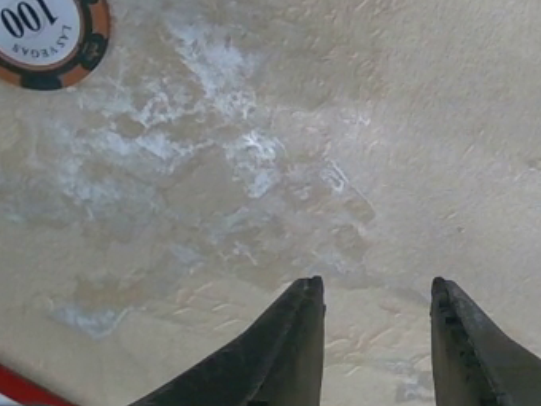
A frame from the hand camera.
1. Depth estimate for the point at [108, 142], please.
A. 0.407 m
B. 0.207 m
B.
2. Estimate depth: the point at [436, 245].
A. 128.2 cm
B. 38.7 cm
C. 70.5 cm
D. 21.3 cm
D.
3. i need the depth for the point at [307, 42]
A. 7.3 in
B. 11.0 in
A.
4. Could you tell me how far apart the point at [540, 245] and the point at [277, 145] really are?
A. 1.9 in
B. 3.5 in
B.
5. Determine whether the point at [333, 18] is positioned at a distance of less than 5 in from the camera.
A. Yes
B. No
B.
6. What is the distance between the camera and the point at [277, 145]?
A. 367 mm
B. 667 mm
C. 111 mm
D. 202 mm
D.
